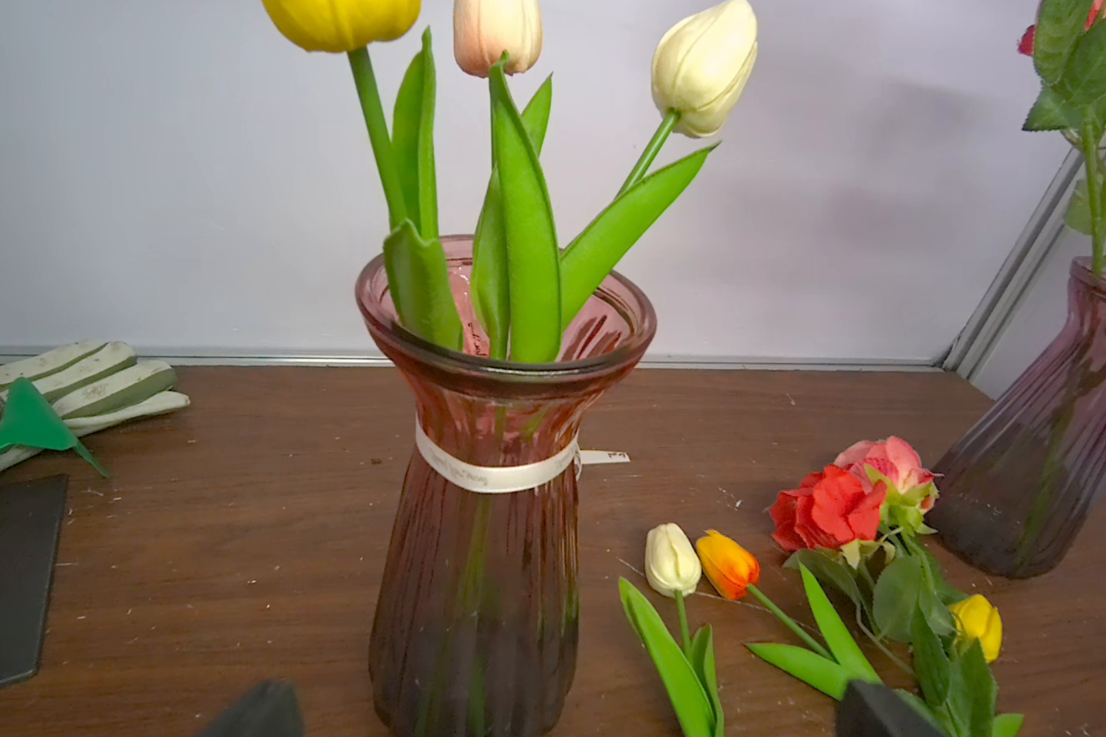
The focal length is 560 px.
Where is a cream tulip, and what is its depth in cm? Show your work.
Location: (703, 62)
Edges: (660, 41), (746, 81)
Size in the image = √((746 - 660)² + (81 - 41)²) = 95 px
Physical size ≈ 3.4 cm
Distance from the camera = focal length · physical size / size in the image = 560 · 3.4 / 95 = 20.0 cm
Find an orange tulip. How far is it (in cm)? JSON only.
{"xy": [730, 566], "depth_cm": 37.3}
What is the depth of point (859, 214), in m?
0.608
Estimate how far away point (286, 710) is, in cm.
8.7
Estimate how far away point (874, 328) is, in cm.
70.2
